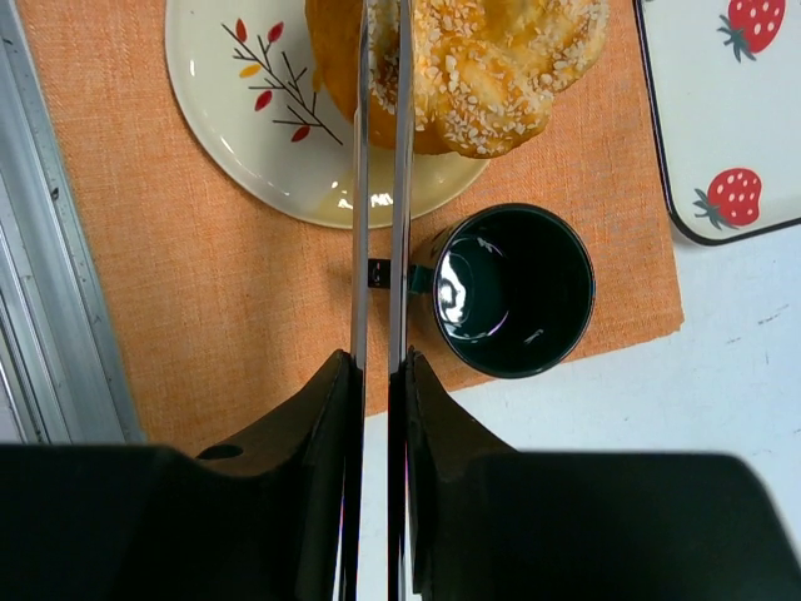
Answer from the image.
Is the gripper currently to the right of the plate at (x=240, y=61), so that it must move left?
Yes

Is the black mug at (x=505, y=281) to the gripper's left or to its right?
Right.

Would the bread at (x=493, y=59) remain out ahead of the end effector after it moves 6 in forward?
No

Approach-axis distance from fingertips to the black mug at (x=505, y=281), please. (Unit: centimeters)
13.8 cm along the approach axis.

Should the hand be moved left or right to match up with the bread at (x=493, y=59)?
Right, judging by the image.

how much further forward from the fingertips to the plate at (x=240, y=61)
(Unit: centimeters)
Estimated 20.4 cm.

